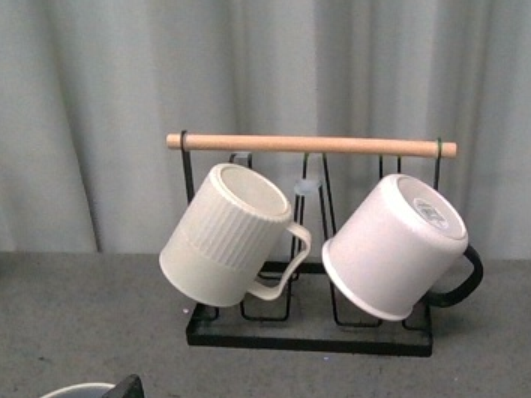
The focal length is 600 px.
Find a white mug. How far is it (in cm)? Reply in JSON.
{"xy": [237, 215], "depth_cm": 46.0}
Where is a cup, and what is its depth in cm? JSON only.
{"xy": [405, 235], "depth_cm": 44.7}
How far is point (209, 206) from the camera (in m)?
0.468
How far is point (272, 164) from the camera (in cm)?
56.3
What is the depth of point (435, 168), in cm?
50.9
